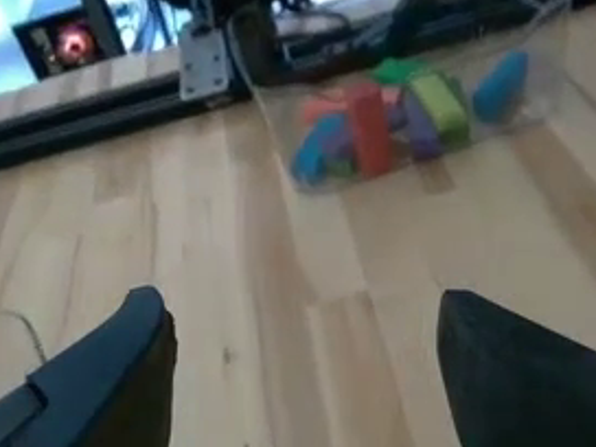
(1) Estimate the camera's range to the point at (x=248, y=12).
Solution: 65.8 cm
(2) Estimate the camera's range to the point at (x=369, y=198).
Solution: 56.7 cm
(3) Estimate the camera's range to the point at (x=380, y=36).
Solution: 70.1 cm
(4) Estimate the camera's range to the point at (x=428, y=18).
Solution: 71.3 cm
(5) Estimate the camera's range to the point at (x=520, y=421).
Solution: 8.3 cm
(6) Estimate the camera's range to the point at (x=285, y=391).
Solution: 44.6 cm
